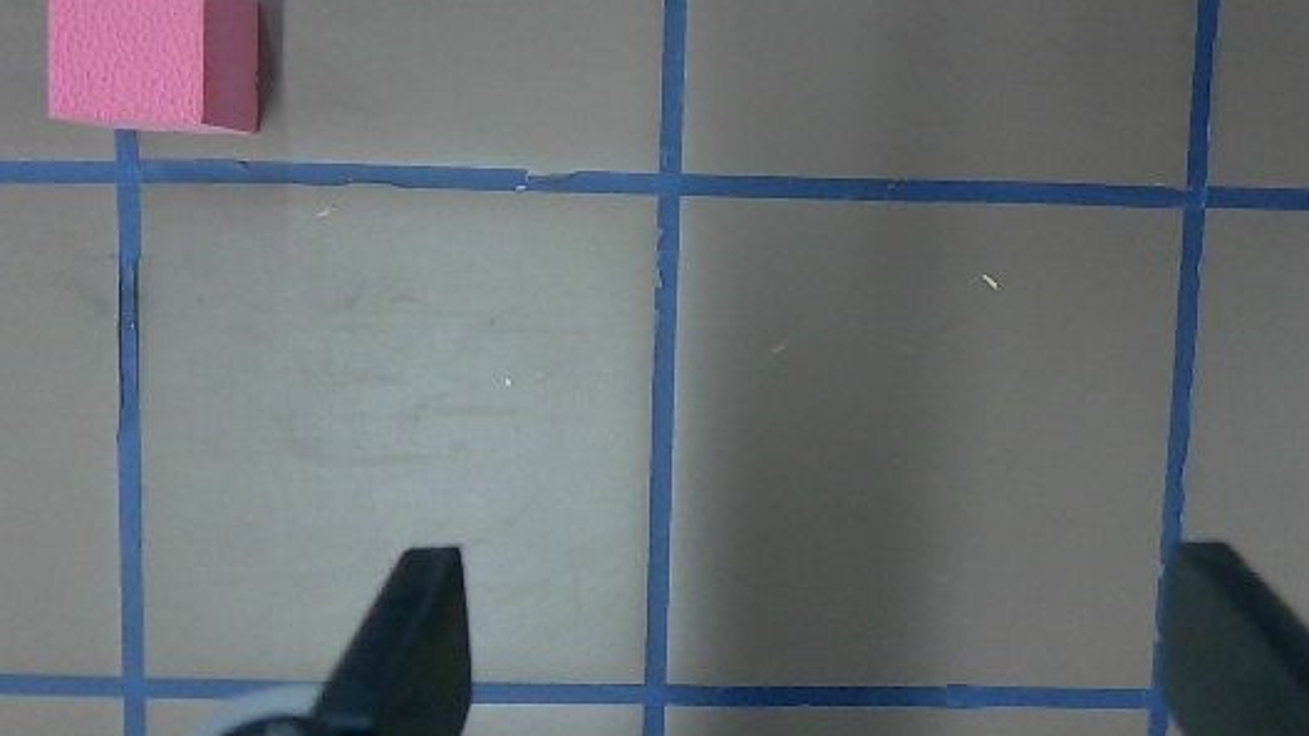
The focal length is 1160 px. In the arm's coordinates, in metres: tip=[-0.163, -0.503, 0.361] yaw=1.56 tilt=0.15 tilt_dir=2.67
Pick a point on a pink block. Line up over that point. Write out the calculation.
Pink block: at (149, 48)
Where the gripper would land: (722, 309)
Gap right in the image ≈ -0.223 m
Gap up in the image ≈ 0.112 m
Image right, in the arm's axes = (cos(yaw), sin(yaw)) = (cos(1.56), sin(1.56)) = (0.011, 1.000)
Image up, in the arm's axes = (-sin(yaw), cos(yaw)) = (-1.000, 0.011)
Move = gap right × image right + gap up × image up = -0.223 × (0.011, 1.000) + 0.112 × (-1.000, 0.011) = (-0.114, -0.222) m
Goal = tip + move = (-0.163, -0.503) + (-0.114, -0.222) = (-0.277, -0.725) m
Length of the move = √((-0.114)² + (-0.222)²) = 0.250 m
Lined up to begin with (within 0.02 m)? 0.250 ≥ 0.02, so no
